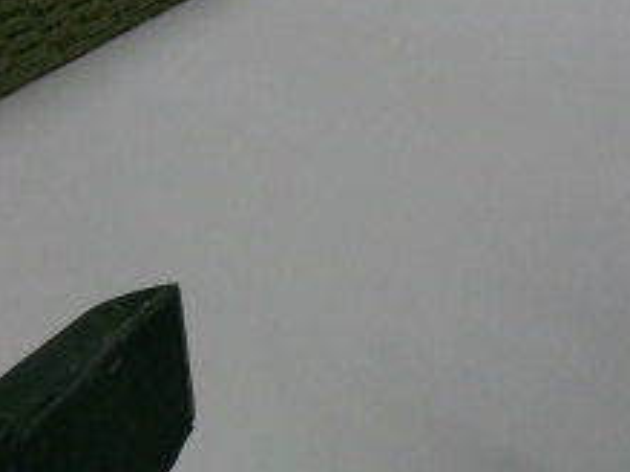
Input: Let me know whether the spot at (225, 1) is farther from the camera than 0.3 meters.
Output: Yes.
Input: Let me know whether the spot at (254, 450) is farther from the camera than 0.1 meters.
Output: Yes.
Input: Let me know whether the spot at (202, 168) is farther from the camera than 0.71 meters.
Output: No.
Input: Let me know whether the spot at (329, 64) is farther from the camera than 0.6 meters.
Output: No.
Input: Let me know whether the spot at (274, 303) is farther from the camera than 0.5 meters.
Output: No.
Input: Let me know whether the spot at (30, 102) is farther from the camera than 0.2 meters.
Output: Yes.
